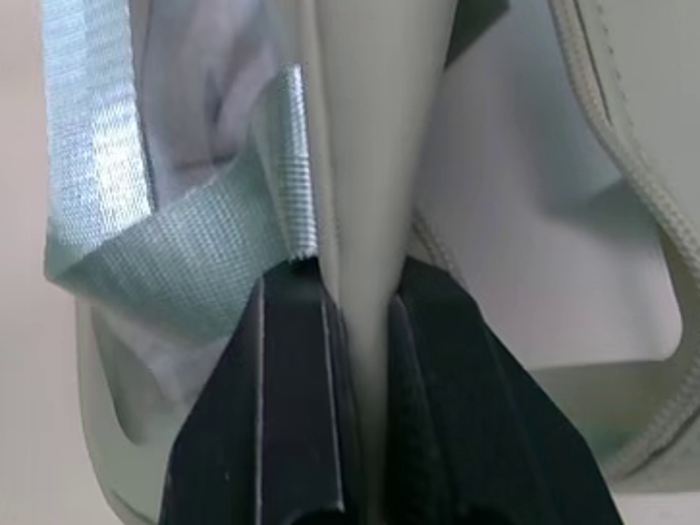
Find the mint strap and give the pixel.

166,255

